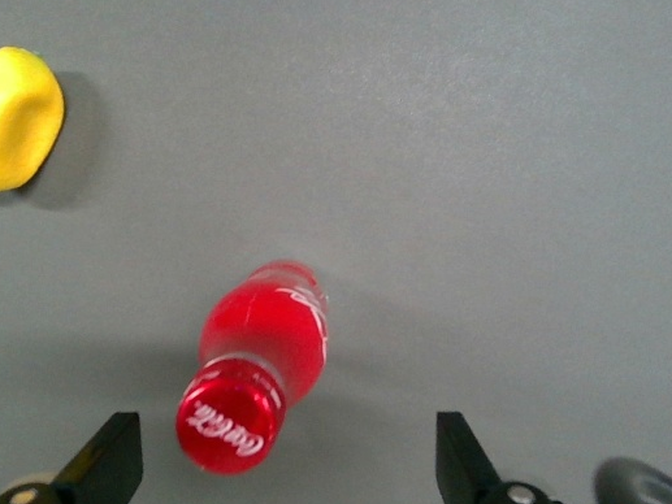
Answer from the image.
Work out how far point (25, 16) is from the camera's viewpoint. -> It's roughly 0.288 m from the lens.
I want to know how far point (628, 69) is from point (239, 12). -> Approximately 0.238 m.
What's the depth of point (571, 1) in this frame? -> Looks like 0.306 m.
In this picture, how far from the camera is point (239, 12)? -> 0.295 m from the camera.
In three-dimensional space, how far apart are point (313, 260) and point (571, 1)? -> 0.221 m
Camera distance of point (471, 101)? -> 0.306 m, roughly.
